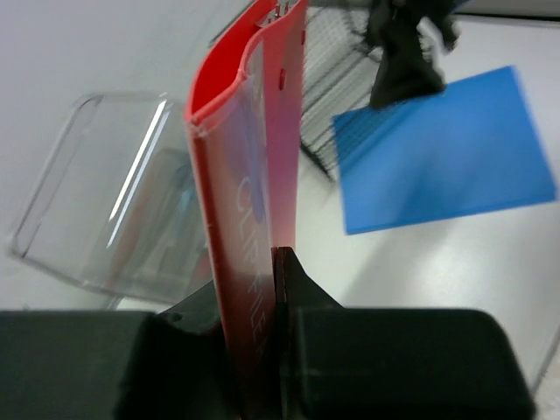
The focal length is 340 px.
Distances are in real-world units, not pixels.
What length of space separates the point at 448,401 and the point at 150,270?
447 mm

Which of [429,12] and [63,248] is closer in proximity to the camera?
[429,12]

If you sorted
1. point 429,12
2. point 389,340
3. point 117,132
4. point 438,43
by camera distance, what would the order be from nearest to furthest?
point 389,340, point 429,12, point 117,132, point 438,43

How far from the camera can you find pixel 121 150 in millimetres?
425

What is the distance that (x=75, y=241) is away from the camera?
1.302 ft

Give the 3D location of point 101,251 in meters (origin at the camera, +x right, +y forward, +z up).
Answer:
(-0.203, 0.382, -0.042)

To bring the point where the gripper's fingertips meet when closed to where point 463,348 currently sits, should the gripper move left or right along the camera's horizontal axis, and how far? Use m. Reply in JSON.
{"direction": "right", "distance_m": 0.023}

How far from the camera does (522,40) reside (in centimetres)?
58.6

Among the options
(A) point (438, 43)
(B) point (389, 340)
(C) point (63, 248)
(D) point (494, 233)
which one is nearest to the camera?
(B) point (389, 340)

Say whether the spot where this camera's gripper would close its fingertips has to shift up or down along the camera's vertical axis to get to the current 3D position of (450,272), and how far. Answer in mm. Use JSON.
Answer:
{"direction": "down", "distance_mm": 70}

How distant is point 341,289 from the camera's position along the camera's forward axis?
0.57 m

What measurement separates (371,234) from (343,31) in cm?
47.8

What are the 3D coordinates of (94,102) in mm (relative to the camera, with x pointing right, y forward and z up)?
(-265, 479, 158)

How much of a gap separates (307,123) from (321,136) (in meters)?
0.05

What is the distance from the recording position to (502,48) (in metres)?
0.59

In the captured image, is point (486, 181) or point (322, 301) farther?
point (486, 181)

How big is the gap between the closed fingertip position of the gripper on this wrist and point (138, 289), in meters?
0.33

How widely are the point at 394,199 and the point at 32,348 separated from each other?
1.931ft

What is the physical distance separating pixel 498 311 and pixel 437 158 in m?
0.25

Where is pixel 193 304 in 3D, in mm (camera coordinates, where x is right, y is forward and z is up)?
(-22, 84, -22)

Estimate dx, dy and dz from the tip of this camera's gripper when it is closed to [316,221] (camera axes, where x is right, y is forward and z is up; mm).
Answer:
(68, 479, 3)

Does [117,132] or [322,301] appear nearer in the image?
[322,301]

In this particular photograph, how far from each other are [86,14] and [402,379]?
725 mm

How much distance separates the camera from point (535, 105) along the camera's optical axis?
0.54 metres

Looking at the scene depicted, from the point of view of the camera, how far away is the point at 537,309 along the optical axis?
0.45 metres

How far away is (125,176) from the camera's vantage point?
16.01 inches

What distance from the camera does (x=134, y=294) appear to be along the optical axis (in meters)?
0.41
